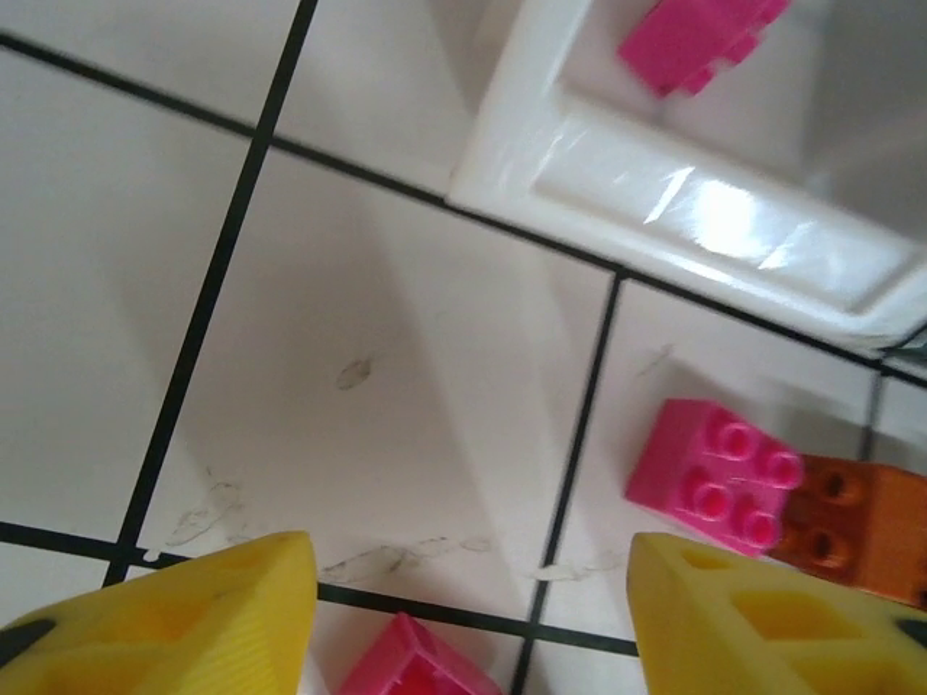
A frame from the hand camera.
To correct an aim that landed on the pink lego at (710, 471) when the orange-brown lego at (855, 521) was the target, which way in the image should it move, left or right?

Right

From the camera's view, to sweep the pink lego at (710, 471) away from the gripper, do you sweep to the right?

Yes

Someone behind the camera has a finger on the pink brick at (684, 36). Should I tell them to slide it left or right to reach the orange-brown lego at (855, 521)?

Right

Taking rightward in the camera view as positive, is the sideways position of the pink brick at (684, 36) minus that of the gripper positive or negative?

Positive

